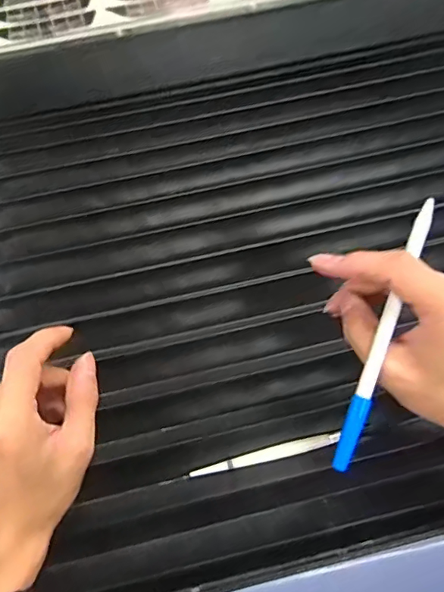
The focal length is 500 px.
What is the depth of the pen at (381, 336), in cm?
30.5
